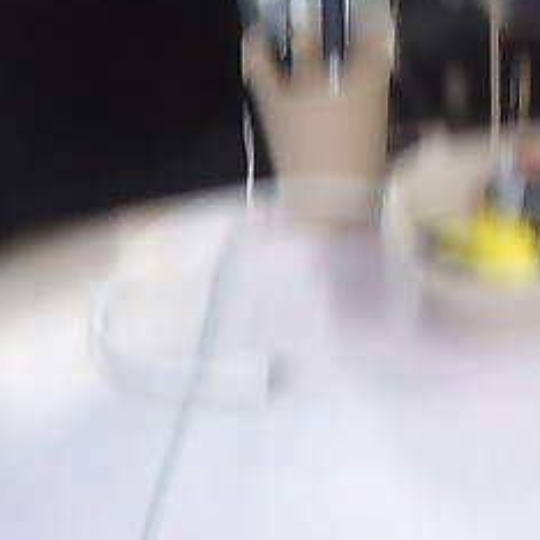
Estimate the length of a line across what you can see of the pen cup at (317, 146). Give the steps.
Physical span ≈ 9.1 cm
Endpoints: (317, 42), (317, 220)
Span in the image = 220 - 42 = 178 px
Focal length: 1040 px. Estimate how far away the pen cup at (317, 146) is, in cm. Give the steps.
Depth = focal length · physical span / span in the image = 1040 · 9.1 / 178 = 53.2 cm
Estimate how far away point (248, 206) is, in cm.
56.7
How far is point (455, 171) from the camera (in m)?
0.49
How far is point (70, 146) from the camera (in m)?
0.49
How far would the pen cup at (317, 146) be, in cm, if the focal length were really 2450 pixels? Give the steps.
Depth = focal length · physical span / span in the image = 2450 · 9.1 / 178 = 125.3 cm
